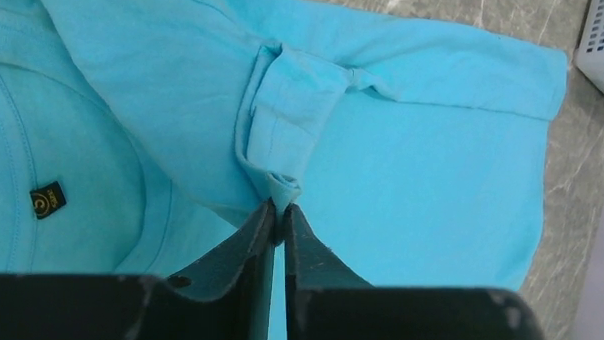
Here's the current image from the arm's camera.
Operator: If the robot was trying to centre the turquoise cloth at (180, 97), did its aim overshoot to the left?
Robot: No.
Operator: Measuring sideways from the small dark label at (47, 198), which edge of the frame, right or left, could a ruler reach in the shortest distance?
Robot: Left.
